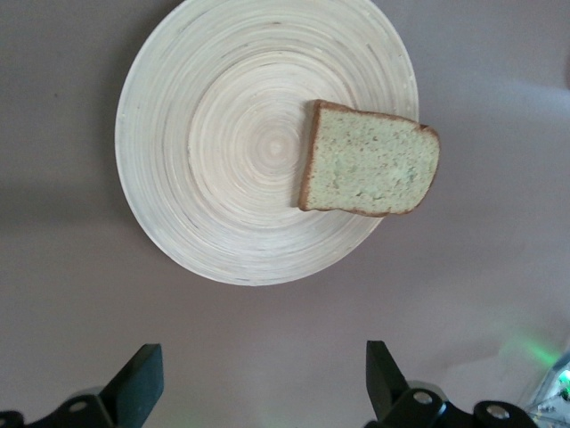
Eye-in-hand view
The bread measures 14 centimeters across.
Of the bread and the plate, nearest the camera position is the plate.
